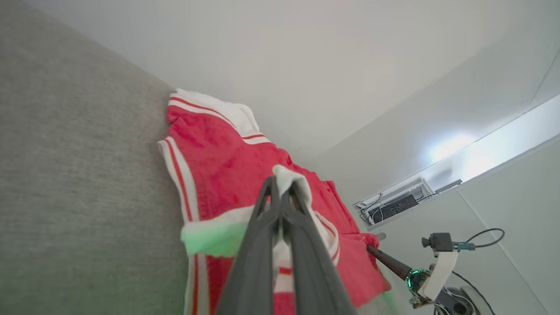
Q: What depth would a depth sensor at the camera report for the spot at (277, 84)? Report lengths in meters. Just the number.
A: 0.464
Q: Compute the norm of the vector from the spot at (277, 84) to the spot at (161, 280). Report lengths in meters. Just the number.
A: 0.411
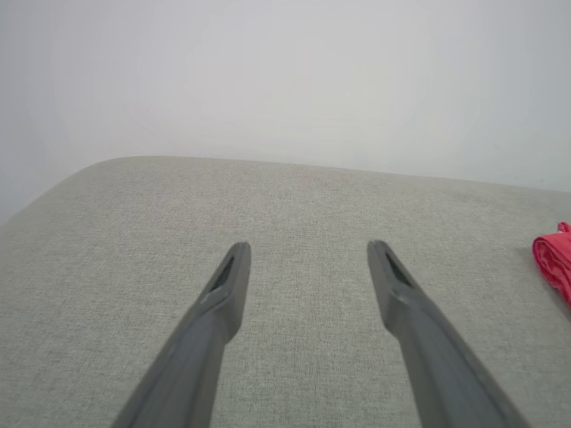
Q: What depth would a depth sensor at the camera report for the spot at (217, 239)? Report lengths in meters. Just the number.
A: 0.298
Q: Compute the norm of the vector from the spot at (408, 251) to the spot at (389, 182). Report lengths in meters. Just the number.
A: 0.163
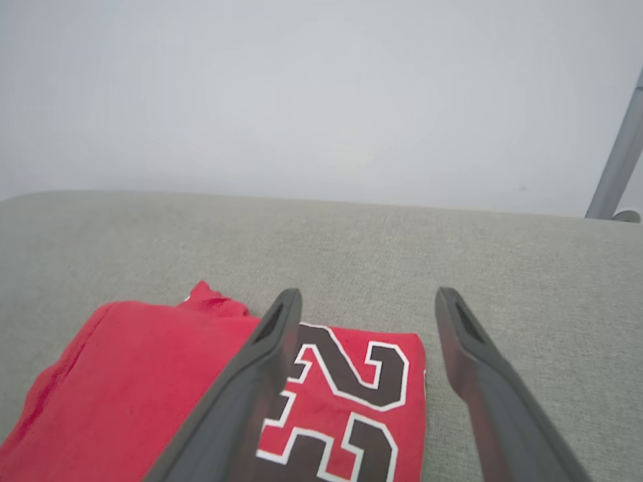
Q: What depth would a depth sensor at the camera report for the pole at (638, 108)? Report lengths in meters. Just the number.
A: 0.376
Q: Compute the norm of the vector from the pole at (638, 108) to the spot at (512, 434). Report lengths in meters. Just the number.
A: 0.534
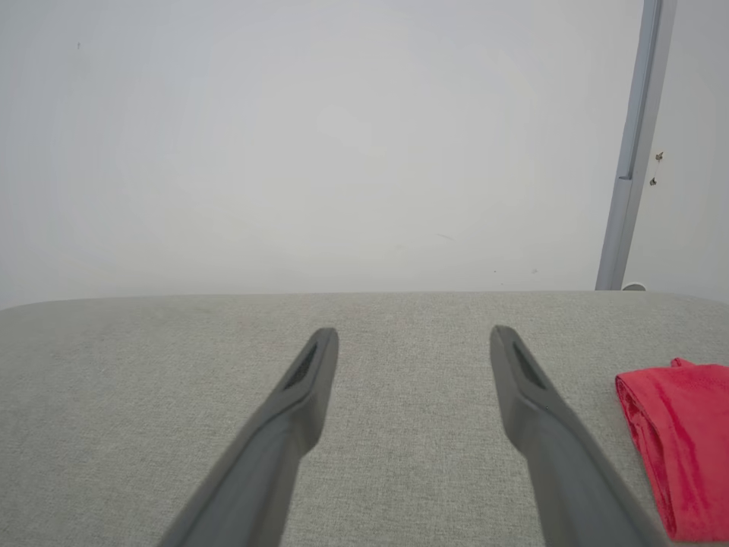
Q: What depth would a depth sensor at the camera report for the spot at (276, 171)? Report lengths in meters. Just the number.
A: 0.572
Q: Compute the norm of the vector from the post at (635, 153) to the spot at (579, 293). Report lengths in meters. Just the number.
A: 0.253
